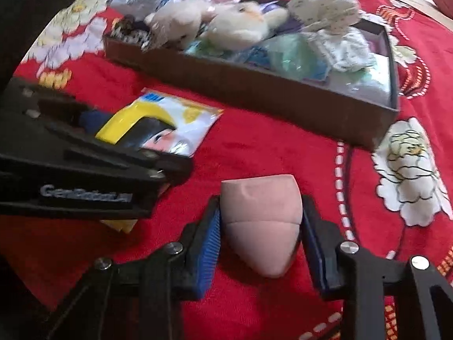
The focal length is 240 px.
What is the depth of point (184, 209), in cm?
13.5
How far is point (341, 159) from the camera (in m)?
0.161
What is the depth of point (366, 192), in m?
0.145
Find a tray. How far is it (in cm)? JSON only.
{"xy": [265, 92], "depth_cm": 17.8}
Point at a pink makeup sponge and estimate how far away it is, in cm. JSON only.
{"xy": [262, 225], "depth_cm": 9.5}
